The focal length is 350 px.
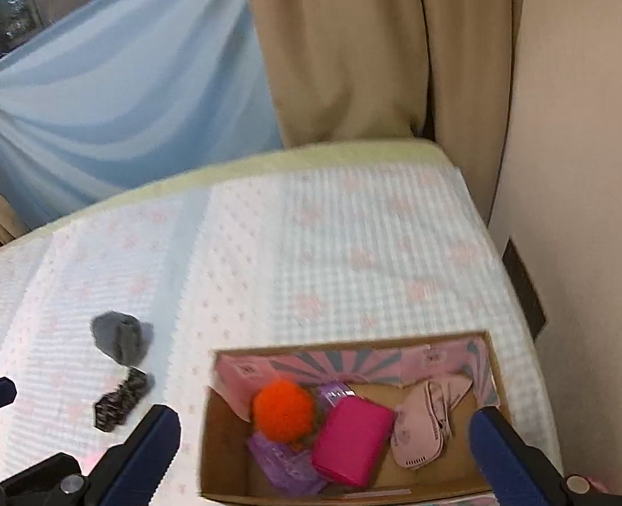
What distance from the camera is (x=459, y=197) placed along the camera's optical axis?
63.4 centimetres

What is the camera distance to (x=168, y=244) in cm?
69.1

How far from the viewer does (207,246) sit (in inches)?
25.96

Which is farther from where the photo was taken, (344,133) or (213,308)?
(344,133)

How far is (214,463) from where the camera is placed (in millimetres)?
312

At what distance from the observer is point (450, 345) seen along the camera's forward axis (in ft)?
1.146

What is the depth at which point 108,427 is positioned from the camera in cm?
42.8

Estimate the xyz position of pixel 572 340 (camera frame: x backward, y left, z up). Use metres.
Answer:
(-0.496, -0.489, -0.143)

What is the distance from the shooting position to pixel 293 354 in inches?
14.62

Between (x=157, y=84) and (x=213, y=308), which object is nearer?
(x=213, y=308)

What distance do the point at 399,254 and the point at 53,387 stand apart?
69.9cm

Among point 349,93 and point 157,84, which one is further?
point 157,84

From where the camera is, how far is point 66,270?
0.729 meters

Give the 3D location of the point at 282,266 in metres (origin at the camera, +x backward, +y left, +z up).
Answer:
(-0.585, 0.047, -0.022)

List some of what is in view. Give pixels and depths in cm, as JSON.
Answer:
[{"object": "orange pom-pom", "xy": [283, 410], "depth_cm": 35.4}, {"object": "cardboard box", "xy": [231, 482], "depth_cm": 32.2}, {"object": "bed", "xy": [377, 220], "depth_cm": 61.8}, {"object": "magenta pouch", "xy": [352, 448], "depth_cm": 32.5}, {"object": "purple packet", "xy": [285, 462], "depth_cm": 35.3}, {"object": "pink mask", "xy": [425, 426], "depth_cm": 33.1}]

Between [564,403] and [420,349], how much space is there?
447mm

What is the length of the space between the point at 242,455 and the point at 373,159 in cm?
64.8

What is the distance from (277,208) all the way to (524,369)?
0.526 m
